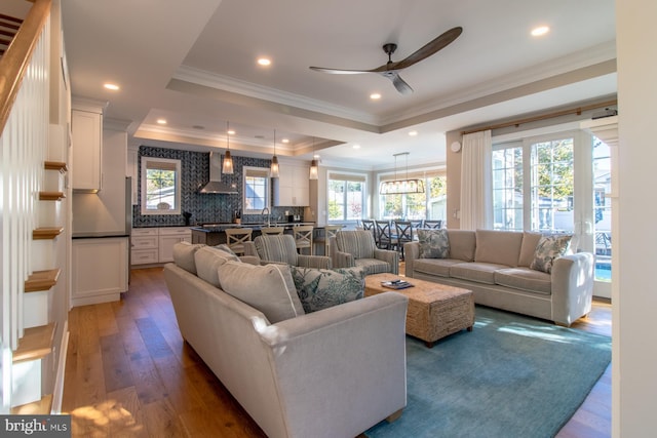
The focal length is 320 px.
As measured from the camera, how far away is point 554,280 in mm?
3291

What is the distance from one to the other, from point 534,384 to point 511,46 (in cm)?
324

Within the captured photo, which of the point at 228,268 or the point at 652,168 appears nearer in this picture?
the point at 652,168

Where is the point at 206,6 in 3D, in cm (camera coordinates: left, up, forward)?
(85, 148, 220)

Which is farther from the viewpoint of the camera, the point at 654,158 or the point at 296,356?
the point at 296,356

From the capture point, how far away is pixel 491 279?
12.6ft

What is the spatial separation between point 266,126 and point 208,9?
310 centimetres

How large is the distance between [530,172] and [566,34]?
2.22 m

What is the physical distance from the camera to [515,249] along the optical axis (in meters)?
4.18

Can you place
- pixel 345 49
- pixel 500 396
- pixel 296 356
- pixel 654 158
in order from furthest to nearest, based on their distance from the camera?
1. pixel 345 49
2. pixel 500 396
3. pixel 296 356
4. pixel 654 158

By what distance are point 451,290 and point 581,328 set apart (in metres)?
1.43

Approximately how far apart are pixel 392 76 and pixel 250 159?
5676mm

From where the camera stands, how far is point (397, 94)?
4645 millimetres

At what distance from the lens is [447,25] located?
2967mm

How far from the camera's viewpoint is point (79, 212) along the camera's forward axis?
4.42 metres

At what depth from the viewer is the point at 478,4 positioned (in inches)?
105

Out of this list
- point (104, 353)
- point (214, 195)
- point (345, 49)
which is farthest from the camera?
point (214, 195)

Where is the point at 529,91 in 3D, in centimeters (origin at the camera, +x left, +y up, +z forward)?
(-252, 160, 397)

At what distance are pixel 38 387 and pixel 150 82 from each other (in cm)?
329

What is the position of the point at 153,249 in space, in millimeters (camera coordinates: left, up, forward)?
(3691, -649, 6664)

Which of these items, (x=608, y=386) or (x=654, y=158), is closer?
(x=654, y=158)

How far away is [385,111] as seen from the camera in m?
5.41

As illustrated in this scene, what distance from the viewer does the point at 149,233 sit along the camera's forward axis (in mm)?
6613
